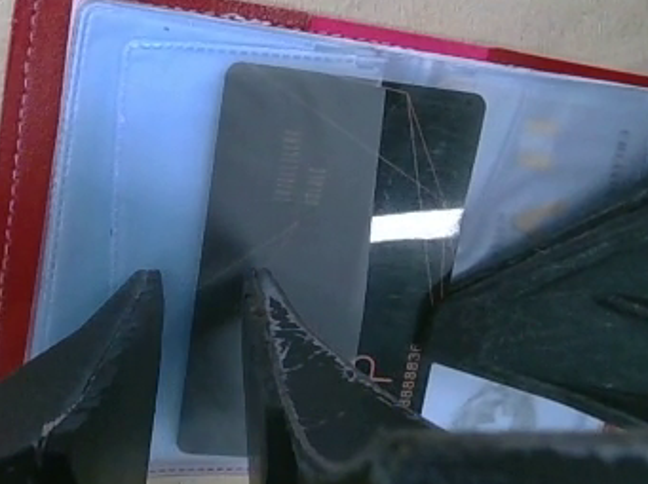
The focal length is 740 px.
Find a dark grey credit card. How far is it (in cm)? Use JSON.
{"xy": [304, 169], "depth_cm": 15.1}
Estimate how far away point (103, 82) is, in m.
0.142
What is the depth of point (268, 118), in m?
0.148
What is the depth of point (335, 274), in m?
0.156
